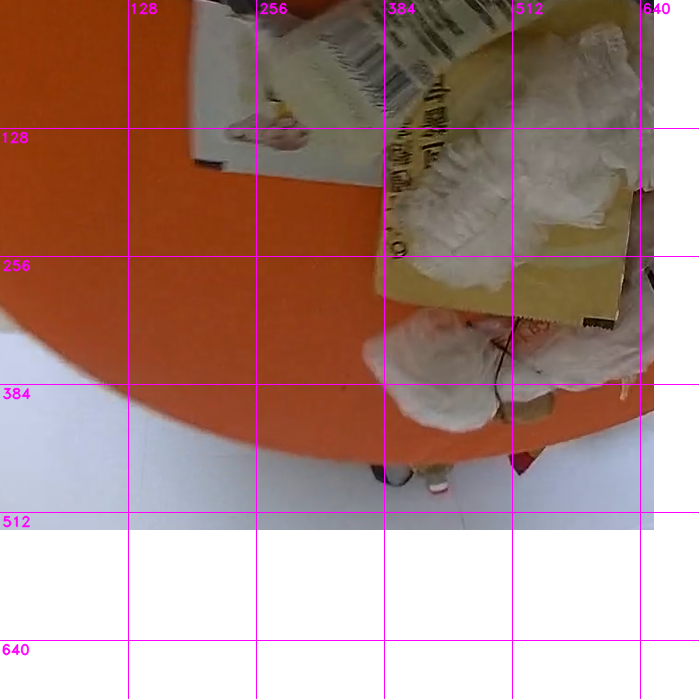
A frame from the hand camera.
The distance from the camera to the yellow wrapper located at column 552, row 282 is 16.4 centimetres.
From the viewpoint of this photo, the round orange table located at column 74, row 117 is 16.4 centimetres away.
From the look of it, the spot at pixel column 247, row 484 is 106.0 centimetres from the camera.
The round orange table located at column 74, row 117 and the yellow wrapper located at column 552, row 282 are 15.8 centimetres apart.
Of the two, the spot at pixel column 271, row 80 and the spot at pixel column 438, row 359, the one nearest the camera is the spot at pixel column 271, row 80.
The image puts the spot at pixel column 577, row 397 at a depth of 28.1 centimetres.
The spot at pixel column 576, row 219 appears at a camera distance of 14.1 centimetres.
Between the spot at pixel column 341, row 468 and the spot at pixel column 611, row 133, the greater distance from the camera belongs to the spot at pixel column 341, row 468.
